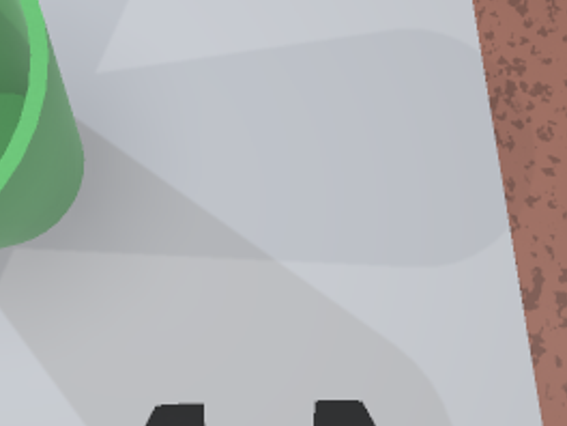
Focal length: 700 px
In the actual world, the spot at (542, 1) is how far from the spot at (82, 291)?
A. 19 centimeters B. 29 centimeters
A
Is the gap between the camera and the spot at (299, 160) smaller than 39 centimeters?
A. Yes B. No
A
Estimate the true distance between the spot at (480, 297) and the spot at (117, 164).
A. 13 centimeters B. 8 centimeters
A
